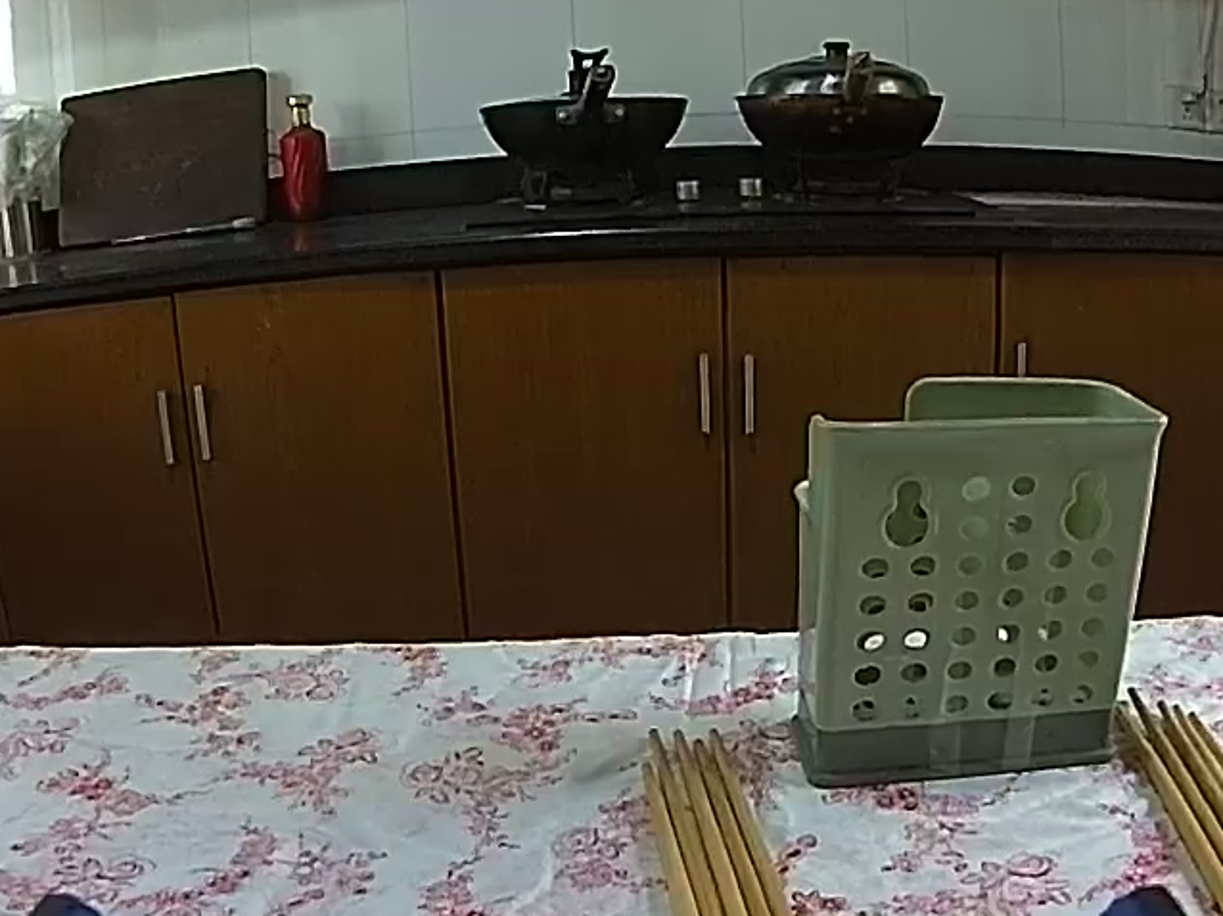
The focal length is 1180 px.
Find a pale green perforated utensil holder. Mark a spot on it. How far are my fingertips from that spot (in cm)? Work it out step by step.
Where the fingertips would meet: at (606, 889), depth ≈ 13.1 cm
Pale green perforated utensil holder: at (976, 579), depth ≈ 40.1 cm
Forward = object depth - fingertip depth = 40.1 - 13.1 = 27.0 cm
Right of the fingertips ≈ 13.0 cm
Down from the fingertips ≈ -3.6 cm
Total distance = √(forward² + right² + down²) = √(27.0² + 13.0² + (-3.6)²) = 30.2 cm
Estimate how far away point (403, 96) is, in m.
1.907
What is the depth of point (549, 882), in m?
0.379
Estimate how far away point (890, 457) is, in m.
0.380
